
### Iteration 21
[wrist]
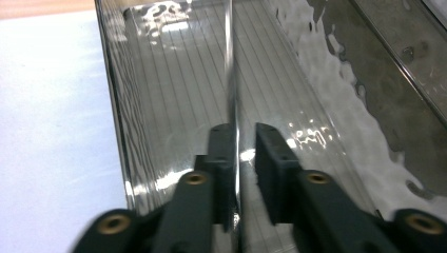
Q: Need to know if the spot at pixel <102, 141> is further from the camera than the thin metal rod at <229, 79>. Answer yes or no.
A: no
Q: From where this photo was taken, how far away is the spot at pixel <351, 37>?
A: 6.0 inches
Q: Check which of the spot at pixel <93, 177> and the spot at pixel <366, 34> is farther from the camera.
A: the spot at pixel <93, 177>

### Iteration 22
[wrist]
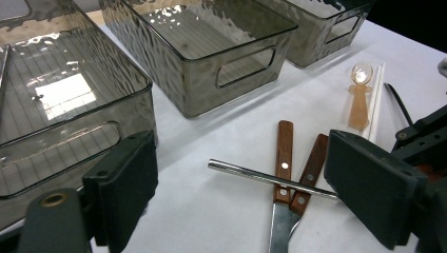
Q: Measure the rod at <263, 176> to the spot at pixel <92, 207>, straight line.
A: 6.1 inches
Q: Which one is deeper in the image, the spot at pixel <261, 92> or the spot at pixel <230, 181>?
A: the spot at pixel <261, 92>

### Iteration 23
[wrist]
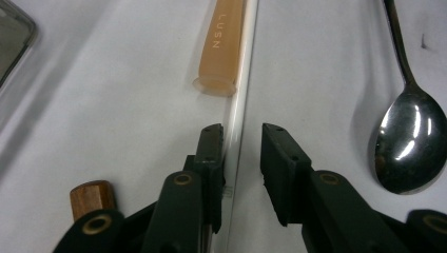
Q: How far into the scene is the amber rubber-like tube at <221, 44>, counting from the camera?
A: 4.4 inches
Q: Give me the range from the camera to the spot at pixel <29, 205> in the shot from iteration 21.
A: 6.1 inches
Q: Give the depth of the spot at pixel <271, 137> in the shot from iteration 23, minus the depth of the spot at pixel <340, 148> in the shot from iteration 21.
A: -4.0 inches
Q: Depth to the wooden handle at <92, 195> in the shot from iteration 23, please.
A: 3.9 inches
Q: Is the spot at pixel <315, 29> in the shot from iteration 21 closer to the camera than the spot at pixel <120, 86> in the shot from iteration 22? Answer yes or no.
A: yes
